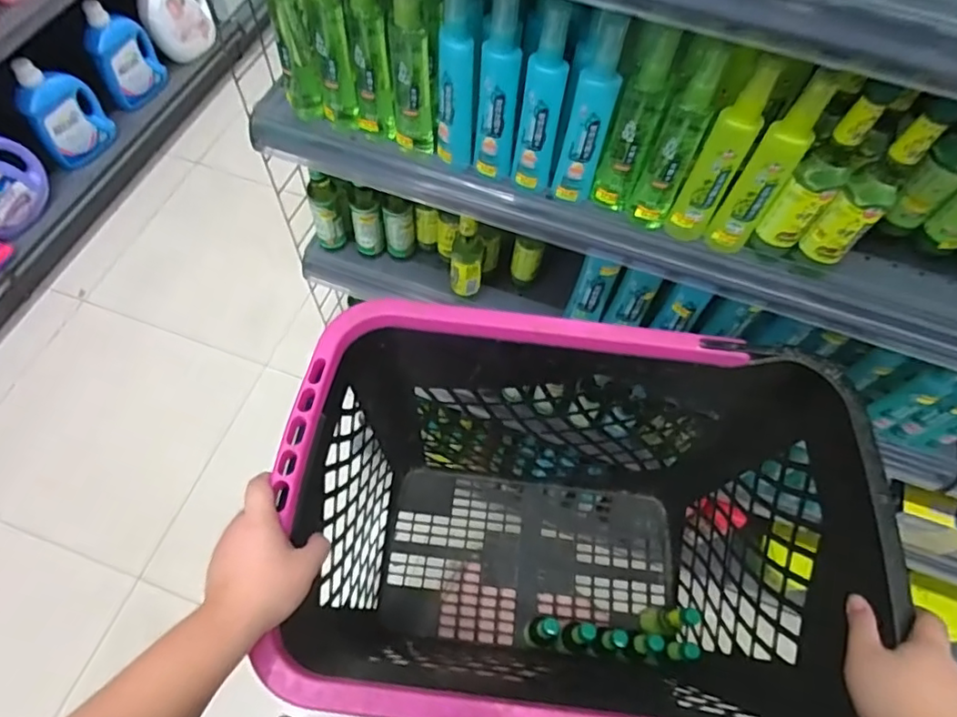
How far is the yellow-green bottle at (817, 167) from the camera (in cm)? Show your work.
Opposite edges: (893, 85), (760, 250)
Actual size ~ 17.2 cm
Size in the image = sqrt((893 - 760)**2 + (250 - 85)**2) = 212 px
Focal length ~ 570 px
Depth = focal length * actual size / size in the image = 570 * 17.2 / 212 = 46.2 cm
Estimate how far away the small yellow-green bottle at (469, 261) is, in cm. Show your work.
Opposite edges: (469, 218), (463, 297)
Actual size ~ 9.9 cm
Size in the image = sqrt((469 - 463)**2 + (297 - 218)**2) = 79 px
Depth = focal length * actual size / size in the image = 570 * 9.9 / 79 = 71.4 cm
